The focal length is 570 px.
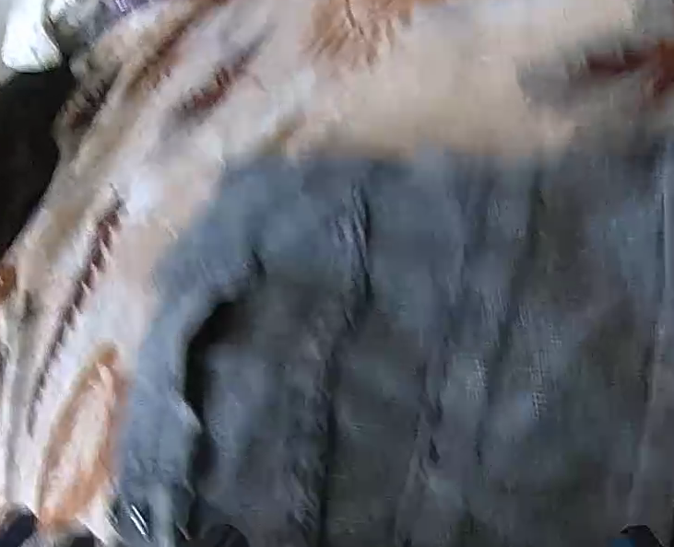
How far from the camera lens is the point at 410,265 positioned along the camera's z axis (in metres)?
0.178

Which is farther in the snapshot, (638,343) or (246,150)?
(246,150)

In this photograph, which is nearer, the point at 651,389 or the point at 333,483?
the point at 651,389

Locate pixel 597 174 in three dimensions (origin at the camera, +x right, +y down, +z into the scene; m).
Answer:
(0.079, -0.033, 0.162)

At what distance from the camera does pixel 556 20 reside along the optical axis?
0.241 meters

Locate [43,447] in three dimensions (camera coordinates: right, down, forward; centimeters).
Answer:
(-22.8, 12.0, 37.7)

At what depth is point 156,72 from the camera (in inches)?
24.24

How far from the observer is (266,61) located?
0.421 meters

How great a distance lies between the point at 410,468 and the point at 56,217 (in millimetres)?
497

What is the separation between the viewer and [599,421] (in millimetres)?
123

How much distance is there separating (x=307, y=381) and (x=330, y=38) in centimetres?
28.0

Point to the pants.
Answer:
[461, 373]

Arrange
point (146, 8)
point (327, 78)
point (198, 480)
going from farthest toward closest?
point (146, 8) > point (327, 78) > point (198, 480)

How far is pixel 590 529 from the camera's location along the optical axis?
4.46 inches

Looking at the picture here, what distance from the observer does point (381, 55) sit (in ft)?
1.040

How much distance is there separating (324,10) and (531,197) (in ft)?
1.006

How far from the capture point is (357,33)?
1.147ft

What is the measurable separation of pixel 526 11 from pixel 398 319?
18.8 centimetres
